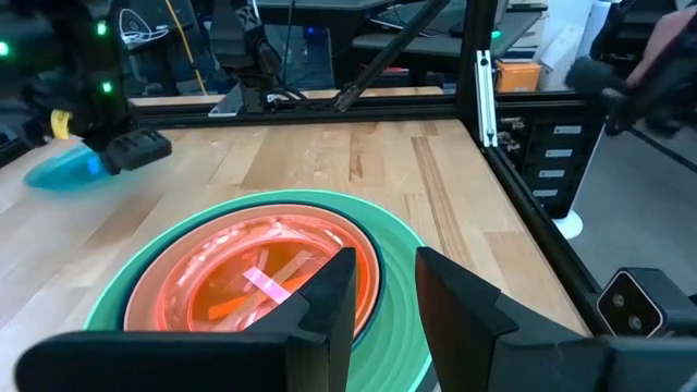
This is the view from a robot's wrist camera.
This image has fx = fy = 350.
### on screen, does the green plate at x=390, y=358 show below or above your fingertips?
below

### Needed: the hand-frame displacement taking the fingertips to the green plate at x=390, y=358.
0.6 inches right, 4.7 inches down, 3.2 inches forward

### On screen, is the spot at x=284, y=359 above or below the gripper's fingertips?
below

